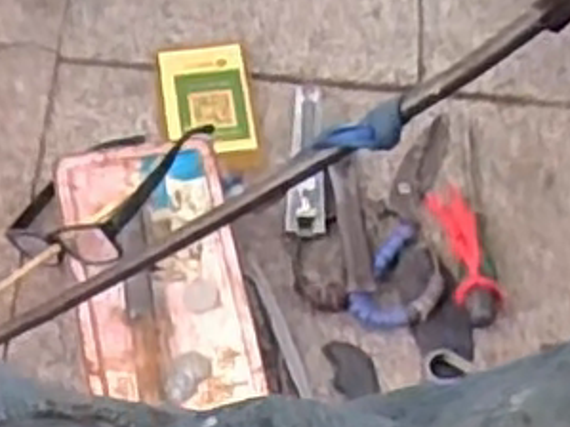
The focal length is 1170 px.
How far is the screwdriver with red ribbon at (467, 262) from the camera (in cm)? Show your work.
Endpoints: (443, 187), (486, 326)
Actual span ≈ 10.5 cm
Apparent span = √((486 − 443)² + (326 − 187)²) = 145 px
Depth = focal length × actual span / apparent span = 1170 × 10.5 / 145 = 84.7 cm
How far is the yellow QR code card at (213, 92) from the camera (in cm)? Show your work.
Endpoints: (222, 43), (222, 154)
Actual span ≈ 8.7 cm
Apparent span = 154 − 43 = 111 px
Depth = focal length × actual span / apparent span = 1170 × 8.7 / 111 = 91.7 cm
